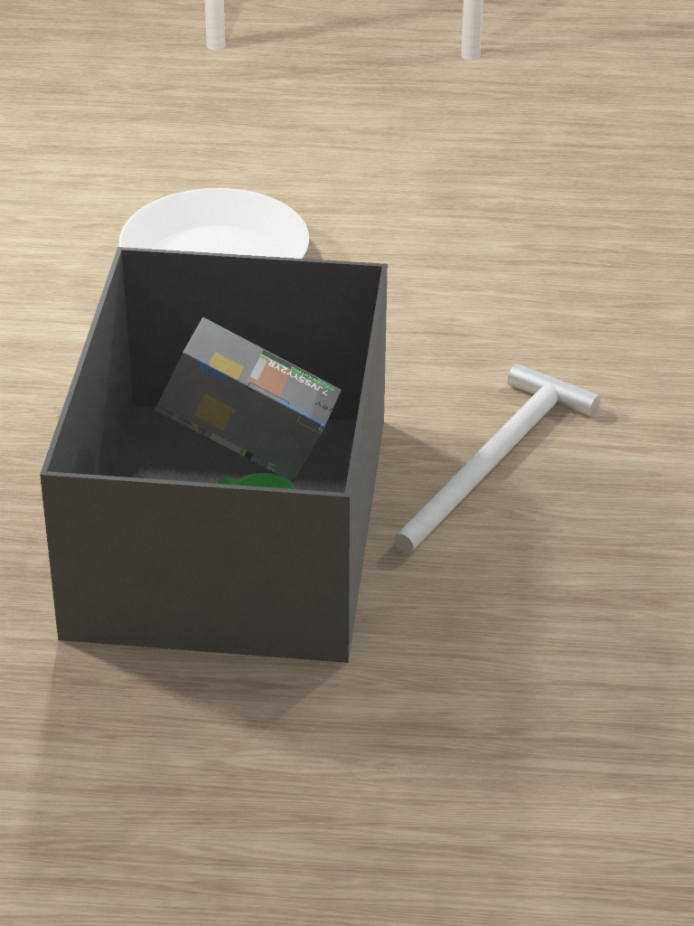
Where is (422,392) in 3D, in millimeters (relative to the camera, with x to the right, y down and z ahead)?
(89, -84, 2521)

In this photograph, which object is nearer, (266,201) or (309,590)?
(309,590)

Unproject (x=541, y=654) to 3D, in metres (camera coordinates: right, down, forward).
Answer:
(0.199, 0.195, 2.178)

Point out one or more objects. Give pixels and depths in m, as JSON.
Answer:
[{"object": "box", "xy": [248, 400], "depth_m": 2.210}]

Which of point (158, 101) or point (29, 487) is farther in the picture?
point (158, 101)

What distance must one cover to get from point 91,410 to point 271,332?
0.256 meters

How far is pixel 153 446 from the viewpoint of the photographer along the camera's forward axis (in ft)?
7.985

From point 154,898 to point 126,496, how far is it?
38.5 centimetres

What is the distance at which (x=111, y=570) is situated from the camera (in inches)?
83.48

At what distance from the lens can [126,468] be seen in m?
2.402

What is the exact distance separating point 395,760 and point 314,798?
0.092 metres

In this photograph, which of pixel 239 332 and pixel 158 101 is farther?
pixel 158 101

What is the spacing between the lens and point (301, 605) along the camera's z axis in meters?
2.124

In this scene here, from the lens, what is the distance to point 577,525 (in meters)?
2.335

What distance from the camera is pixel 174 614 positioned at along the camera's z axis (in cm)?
215.0

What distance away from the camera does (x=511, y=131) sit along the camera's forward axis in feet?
9.817

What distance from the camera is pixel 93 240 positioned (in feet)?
9.084

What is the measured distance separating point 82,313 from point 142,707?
0.690 meters
